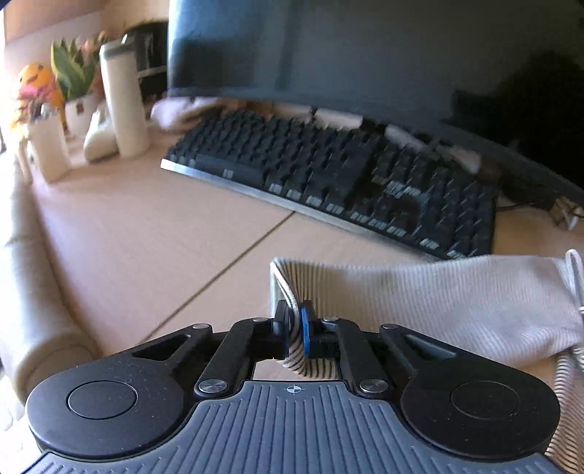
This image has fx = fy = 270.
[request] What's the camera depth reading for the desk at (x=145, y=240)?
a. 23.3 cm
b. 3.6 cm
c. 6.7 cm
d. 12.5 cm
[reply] a. 23.3 cm
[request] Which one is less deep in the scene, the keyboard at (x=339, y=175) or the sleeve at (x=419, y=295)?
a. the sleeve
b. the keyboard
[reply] a. the sleeve
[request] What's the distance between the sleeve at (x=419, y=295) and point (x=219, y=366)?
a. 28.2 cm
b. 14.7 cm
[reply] b. 14.7 cm
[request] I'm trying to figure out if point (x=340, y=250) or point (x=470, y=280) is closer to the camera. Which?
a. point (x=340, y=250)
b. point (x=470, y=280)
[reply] b. point (x=470, y=280)
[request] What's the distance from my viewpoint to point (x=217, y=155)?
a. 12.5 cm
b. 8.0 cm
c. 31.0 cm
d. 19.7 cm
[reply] c. 31.0 cm
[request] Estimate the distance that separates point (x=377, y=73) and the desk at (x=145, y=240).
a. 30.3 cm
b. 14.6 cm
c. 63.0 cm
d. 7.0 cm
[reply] a. 30.3 cm
